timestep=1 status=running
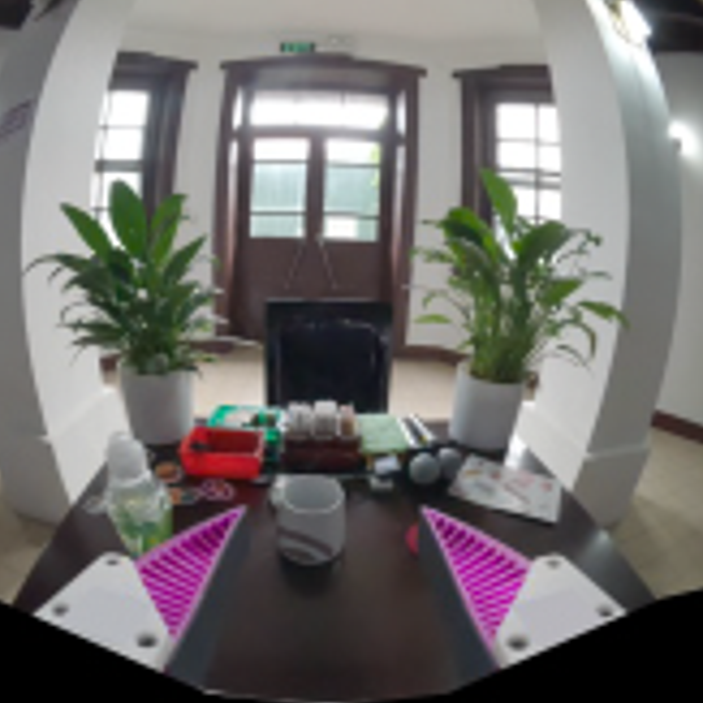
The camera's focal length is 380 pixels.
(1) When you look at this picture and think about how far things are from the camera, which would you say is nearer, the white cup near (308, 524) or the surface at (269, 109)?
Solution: The white cup near (308, 524)
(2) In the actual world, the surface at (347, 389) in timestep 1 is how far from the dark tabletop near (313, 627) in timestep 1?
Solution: 863 mm
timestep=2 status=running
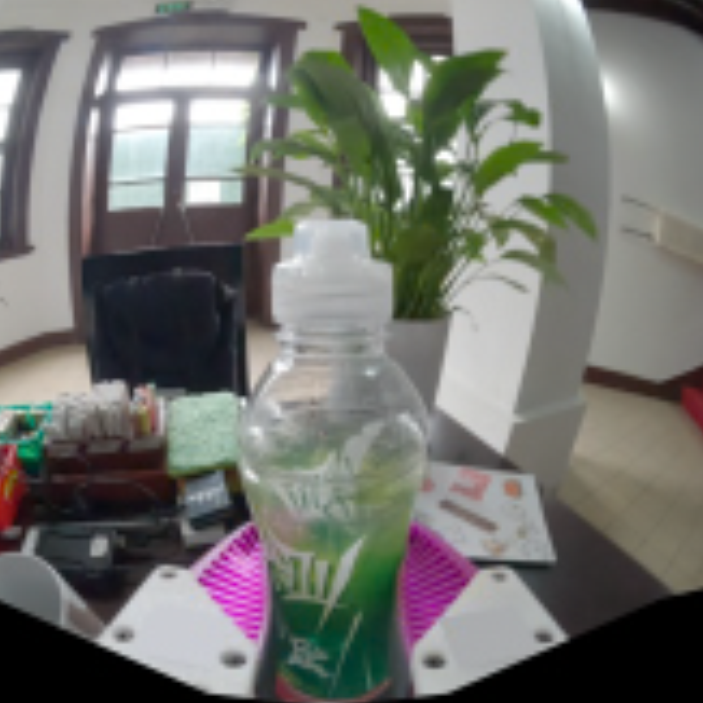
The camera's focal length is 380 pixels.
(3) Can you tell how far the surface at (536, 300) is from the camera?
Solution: 1003 mm
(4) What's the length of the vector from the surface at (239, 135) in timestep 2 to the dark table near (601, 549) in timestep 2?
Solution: 3848 mm
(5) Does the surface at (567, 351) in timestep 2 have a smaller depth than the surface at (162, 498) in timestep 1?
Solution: No
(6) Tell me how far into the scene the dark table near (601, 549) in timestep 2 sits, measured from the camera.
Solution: 275 mm
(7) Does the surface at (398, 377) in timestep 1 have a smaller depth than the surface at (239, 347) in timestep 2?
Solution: No
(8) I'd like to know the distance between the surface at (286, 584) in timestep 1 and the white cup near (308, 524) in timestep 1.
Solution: 90 mm
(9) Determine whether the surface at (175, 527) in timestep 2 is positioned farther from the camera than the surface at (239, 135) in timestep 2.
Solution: No
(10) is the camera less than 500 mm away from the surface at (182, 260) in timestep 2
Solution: No
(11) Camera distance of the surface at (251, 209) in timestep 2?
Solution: 3322 mm
